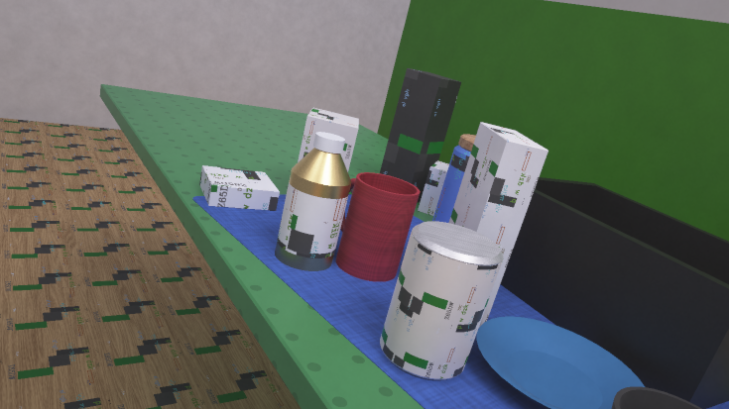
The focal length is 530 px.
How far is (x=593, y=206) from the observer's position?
74.3 centimetres

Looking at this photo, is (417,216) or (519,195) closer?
(519,195)

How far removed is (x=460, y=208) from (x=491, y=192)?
0.076 metres

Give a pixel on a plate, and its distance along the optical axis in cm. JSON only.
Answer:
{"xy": [554, 366], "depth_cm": 47.4}

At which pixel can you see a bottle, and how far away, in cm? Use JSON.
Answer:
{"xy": [314, 206], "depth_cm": 52.5}

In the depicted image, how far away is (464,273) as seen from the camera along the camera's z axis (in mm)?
383

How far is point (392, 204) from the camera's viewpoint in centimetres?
53.4

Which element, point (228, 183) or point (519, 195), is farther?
point (228, 183)

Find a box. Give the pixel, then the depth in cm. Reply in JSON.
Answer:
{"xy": [238, 188], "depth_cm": 65.6}

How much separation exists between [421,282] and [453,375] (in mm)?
86

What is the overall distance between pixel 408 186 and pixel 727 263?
1.230 ft

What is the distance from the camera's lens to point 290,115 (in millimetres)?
1354

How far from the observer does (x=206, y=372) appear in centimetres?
130.6

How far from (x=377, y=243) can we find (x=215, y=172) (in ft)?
0.854

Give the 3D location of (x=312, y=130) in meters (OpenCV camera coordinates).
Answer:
(-0.066, -0.095, 0.686)

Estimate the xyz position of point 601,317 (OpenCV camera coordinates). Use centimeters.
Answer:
(23.5, 11.2, 52.1)

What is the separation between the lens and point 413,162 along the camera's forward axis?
2.759ft

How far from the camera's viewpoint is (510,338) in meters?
0.491

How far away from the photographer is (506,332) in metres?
0.494
